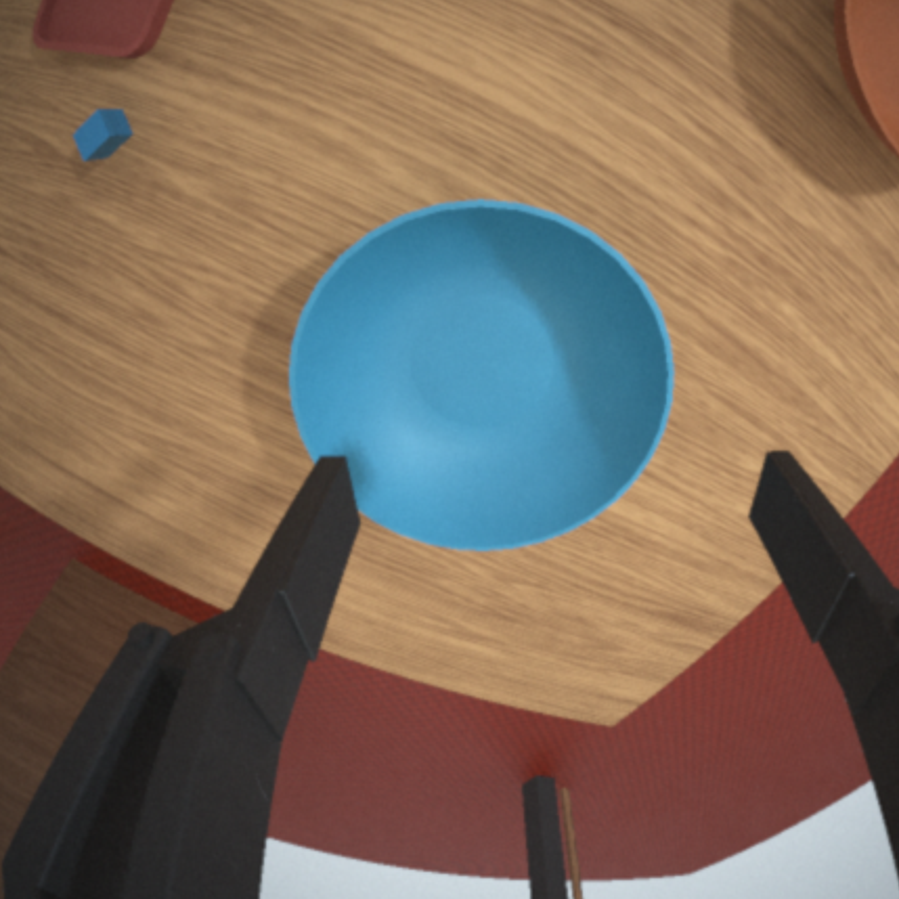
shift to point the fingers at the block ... Left 22 cm, up 12 cm.
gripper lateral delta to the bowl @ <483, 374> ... Left 3 cm.
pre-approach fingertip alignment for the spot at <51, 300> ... Left 31 cm, up 3 cm.
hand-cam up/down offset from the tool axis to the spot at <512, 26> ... Up 14 cm.
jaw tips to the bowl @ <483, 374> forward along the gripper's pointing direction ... 16 cm.
